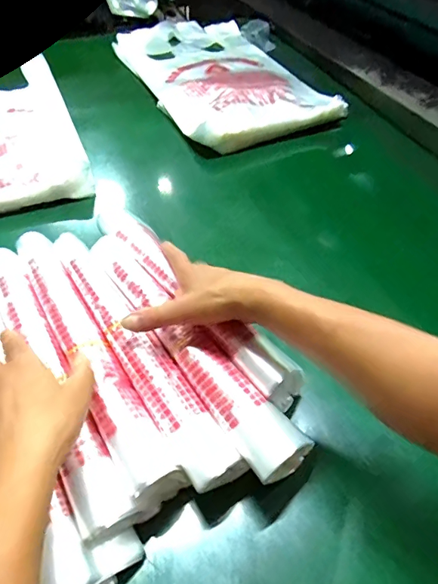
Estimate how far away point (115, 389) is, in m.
0.40
